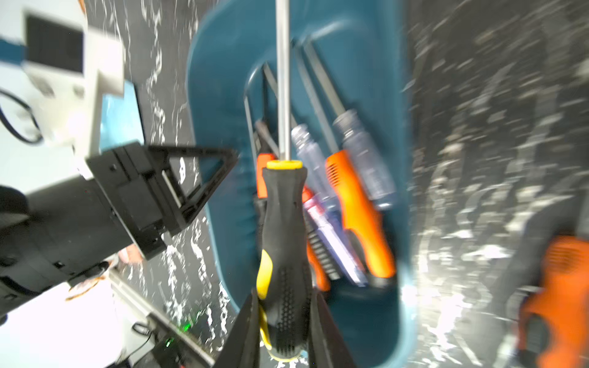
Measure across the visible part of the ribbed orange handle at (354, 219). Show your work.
Real size ~ 2.7 cm
Edge pixels: (343, 226), (374, 209)
Size in the image = sqrt((374 - 343)**2 + (226 - 209)**2) = 35 px
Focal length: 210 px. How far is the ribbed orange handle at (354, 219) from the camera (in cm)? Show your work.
Distance = focal length * real size / size in the image = 210 * 2.7 / 35 = 16.2 cm
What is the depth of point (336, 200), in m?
0.176
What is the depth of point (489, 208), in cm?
14.1
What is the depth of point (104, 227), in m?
0.125
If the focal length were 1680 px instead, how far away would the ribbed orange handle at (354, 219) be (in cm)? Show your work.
Distance = focal length * real size / size in the image = 1680 * 2.7 / 35 = 129.6 cm
